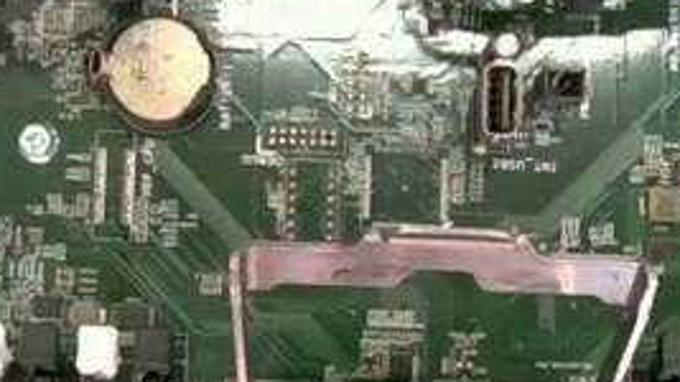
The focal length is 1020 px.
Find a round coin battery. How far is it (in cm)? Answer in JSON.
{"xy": [156, 72], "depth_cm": 19.3}
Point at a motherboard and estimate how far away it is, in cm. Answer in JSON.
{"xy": [355, 120], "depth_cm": 19.9}
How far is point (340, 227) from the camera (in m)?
0.198
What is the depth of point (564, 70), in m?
0.190
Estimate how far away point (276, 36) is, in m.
0.200
